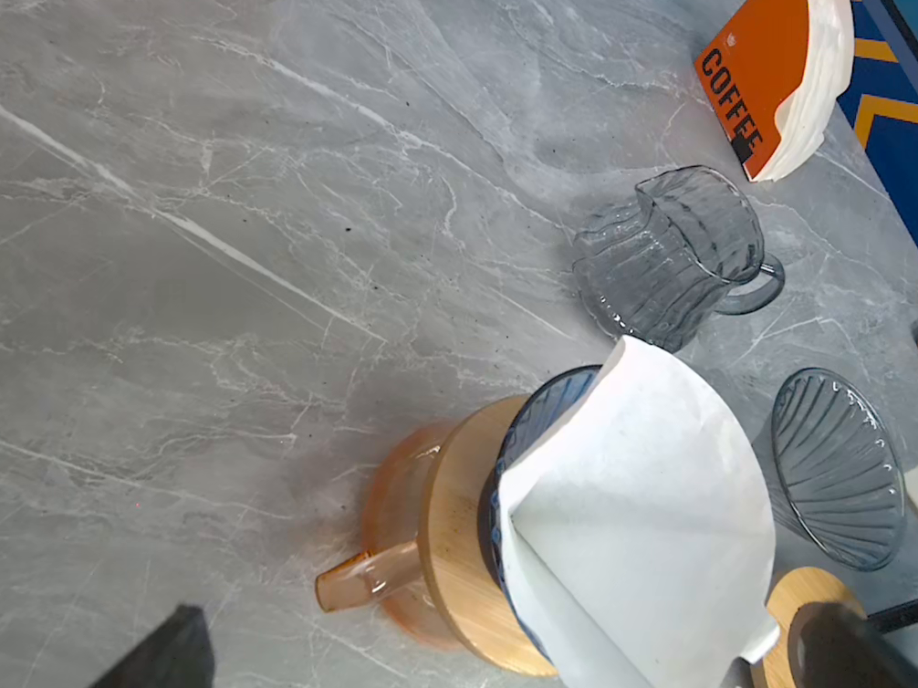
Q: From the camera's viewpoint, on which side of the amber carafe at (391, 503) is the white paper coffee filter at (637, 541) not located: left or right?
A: left
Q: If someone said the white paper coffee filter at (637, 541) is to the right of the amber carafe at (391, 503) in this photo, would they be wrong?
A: no
